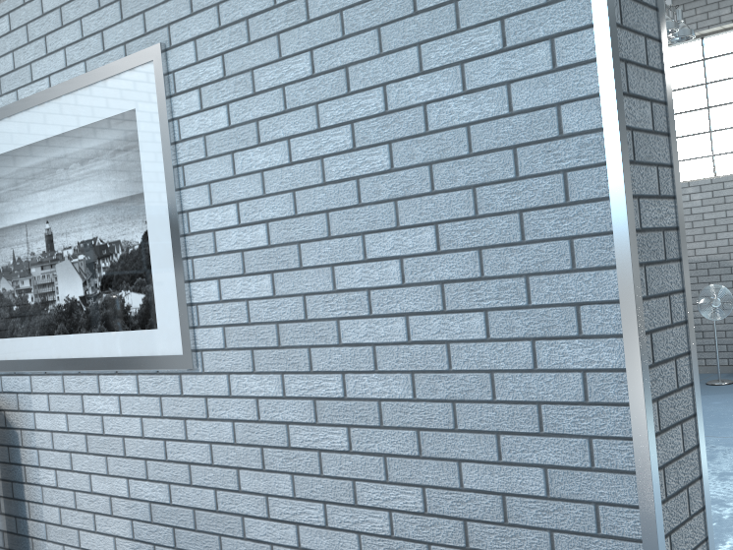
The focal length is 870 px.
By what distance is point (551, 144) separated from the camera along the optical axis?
6.15 feet

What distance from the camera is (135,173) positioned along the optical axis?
9.37ft

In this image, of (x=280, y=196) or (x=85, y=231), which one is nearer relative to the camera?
(x=280, y=196)

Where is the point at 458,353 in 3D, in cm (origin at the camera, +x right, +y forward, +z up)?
(22, 207, -19)

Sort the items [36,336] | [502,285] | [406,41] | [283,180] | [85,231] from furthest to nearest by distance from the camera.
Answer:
[36,336] > [85,231] > [283,180] > [406,41] > [502,285]

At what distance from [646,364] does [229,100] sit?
1.42 m

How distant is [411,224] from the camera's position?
2.14 metres

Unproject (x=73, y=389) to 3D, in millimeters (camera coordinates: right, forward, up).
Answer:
(-1068, 3216, -416)

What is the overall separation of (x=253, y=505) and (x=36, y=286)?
1.31 m

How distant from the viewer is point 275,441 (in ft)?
8.25

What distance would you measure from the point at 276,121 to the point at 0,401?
1.93 metres

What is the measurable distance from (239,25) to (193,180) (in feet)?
1.60

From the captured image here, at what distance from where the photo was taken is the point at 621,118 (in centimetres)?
178

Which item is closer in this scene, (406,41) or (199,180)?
(406,41)

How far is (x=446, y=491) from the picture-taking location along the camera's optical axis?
2.12 metres

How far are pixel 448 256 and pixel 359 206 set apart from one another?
12.1 inches

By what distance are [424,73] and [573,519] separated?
108 cm

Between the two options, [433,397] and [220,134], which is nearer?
[433,397]

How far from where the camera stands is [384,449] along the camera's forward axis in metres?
2.24

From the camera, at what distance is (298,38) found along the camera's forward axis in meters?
2.36

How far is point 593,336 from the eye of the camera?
6.03 feet

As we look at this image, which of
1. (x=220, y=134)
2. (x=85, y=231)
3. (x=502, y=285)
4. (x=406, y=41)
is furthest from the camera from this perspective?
(x=85, y=231)

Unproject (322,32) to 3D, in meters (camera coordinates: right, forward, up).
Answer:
(-0.11, 2.30, 0.63)
